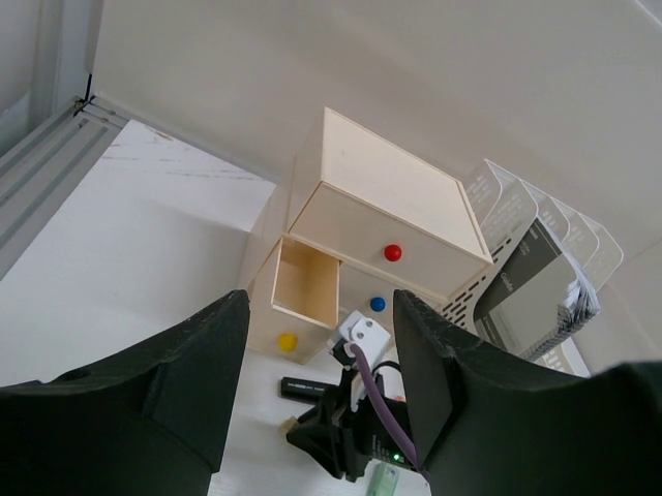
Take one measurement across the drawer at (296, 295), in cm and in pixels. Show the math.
True size ~ 12.5 cm
Endpoints: (274, 354), (314, 249)
Apparent size = sqrt((314 - 274)**2 + (354 - 249)**2) = 112 px
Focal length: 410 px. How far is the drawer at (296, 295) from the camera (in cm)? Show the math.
Depth = focal length * true size / apparent size = 410 * 12.5 / 112 = 45.8 cm
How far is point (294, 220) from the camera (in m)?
0.418
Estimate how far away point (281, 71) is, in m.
0.659
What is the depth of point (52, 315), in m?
0.412
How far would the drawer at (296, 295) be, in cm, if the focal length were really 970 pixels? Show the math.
Depth = focal length * true size / apparent size = 970 * 12.5 / 112 = 108.3 cm
